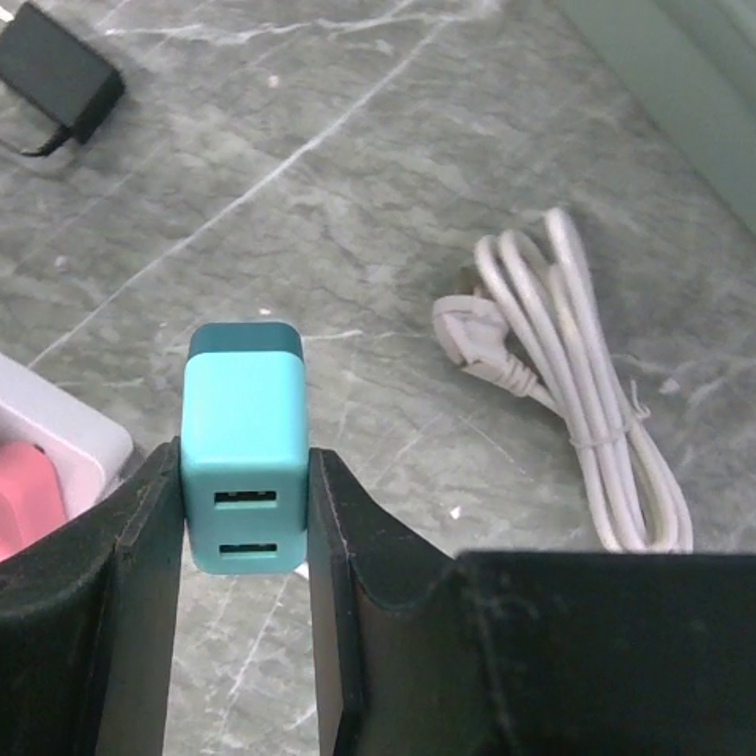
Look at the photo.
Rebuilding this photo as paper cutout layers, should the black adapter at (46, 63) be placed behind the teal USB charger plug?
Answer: yes
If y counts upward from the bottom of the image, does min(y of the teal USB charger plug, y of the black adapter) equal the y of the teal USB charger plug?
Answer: yes
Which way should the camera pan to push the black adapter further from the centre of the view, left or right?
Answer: right
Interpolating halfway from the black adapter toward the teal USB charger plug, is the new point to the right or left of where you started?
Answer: right
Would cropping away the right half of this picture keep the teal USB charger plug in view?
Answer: yes
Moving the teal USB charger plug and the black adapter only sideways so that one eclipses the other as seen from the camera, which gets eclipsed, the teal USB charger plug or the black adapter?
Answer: the black adapter
